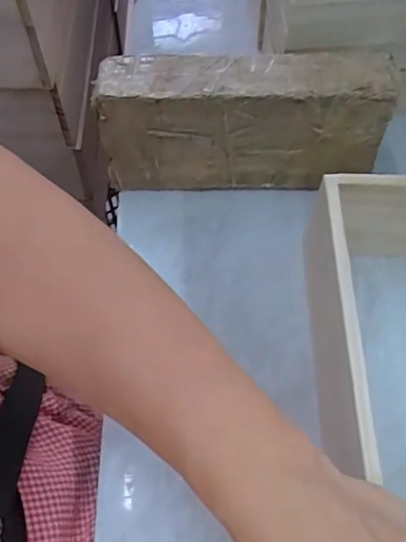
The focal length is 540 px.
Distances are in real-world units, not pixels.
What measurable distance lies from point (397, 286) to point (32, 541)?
308 millimetres

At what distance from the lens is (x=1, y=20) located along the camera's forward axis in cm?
40.6

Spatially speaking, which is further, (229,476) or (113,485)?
(113,485)

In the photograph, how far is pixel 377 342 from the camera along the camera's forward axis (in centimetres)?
38.6

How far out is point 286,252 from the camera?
41.9 centimetres

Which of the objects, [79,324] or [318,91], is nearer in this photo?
[79,324]

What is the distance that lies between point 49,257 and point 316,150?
0.247 m

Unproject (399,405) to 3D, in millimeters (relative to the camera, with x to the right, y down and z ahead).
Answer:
(131, 89, 364)

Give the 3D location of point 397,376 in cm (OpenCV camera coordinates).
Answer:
(13.4, 7.3, 37.6)

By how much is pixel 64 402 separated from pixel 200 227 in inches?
6.93

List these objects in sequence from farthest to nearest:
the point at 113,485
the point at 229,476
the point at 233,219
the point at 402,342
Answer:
the point at 233,219 → the point at 402,342 → the point at 113,485 → the point at 229,476

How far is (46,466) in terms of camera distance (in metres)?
0.355

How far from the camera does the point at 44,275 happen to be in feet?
0.770

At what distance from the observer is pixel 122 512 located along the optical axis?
1.088 ft

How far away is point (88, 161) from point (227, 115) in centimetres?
23.6

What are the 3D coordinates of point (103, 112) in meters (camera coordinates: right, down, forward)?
(-0.070, -0.111, 0.372)

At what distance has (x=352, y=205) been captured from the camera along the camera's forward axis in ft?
1.208

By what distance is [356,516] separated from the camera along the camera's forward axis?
0.723 ft

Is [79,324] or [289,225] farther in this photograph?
[289,225]

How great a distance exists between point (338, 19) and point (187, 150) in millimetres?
139

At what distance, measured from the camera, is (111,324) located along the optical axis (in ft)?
0.763

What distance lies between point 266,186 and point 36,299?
260 mm

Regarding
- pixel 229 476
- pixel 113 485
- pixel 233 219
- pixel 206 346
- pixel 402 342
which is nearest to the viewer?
pixel 229 476
